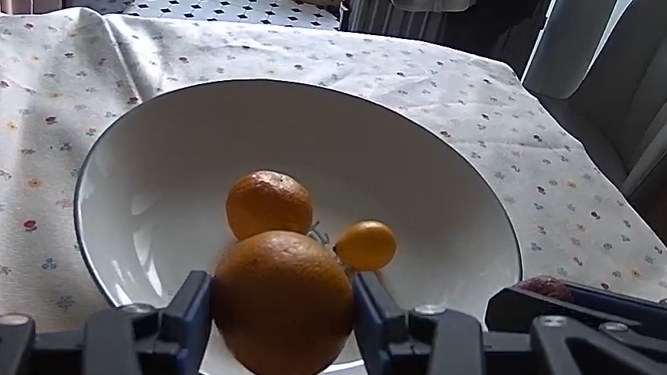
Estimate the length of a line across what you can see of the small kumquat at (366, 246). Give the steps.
Physical size: about 2.6 cm
Edge pixels: (349, 226), (384, 267)
Apparent size = sqrt((384 - 349)^2 + (267 - 226)^2) = 54 px
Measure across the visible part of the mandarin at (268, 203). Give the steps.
Physical size: about 3.9 cm
Edge pixels: (224, 207), (311, 200)
Apparent size = sqrt((311 - 224)^2 + (207 - 200)^2) = 87 px
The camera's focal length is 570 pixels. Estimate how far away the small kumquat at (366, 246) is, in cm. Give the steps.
Depth = focal length * physical size / apparent size = 570 * 2.6 / 54 = 27.4 cm
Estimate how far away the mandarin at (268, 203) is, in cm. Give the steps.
Depth = focal length * physical size / apparent size = 570 * 3.9 / 87 = 25.6 cm
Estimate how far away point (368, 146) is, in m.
0.32
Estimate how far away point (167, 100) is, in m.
0.29
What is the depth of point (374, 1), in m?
1.22
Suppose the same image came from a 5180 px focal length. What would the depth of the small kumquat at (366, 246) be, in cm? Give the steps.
Depth = focal length * physical size / apparent size = 5180 * 2.6 / 54 = 249.4 cm
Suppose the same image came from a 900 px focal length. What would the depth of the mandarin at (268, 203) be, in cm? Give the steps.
Depth = focal length * physical size / apparent size = 900 * 3.9 / 87 = 40.3 cm
